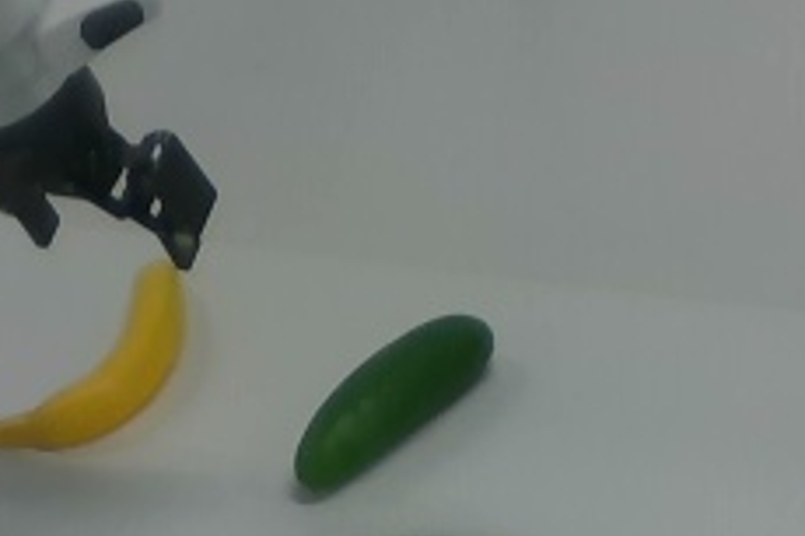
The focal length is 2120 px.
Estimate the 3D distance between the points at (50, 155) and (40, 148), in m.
0.008
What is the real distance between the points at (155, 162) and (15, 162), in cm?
7.1
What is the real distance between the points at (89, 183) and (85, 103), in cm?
5.6
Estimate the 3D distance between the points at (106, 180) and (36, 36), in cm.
12.1
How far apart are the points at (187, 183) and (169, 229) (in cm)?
3.4
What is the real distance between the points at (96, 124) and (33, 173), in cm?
4.1
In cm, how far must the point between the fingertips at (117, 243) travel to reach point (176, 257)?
5.1
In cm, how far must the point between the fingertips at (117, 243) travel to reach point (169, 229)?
7.3
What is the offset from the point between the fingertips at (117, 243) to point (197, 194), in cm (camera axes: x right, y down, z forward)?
4.6, -2.2, -7.2
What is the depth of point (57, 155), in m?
1.067
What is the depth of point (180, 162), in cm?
109.4
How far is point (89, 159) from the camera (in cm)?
108.9
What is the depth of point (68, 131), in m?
1.061
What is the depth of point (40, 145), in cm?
105.7
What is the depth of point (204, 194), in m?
1.119
